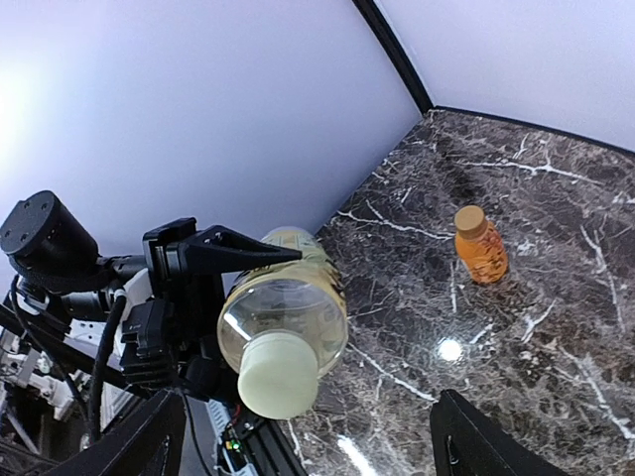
> What width must the gripper clear to close on the cream-white cap?
Approximately 2.9 centimetres.
> Which is nearer to the camera, would you say: the squat orange juice bottle at x=479, y=242 or the close-up bottle at x=265, y=339?
The close-up bottle.
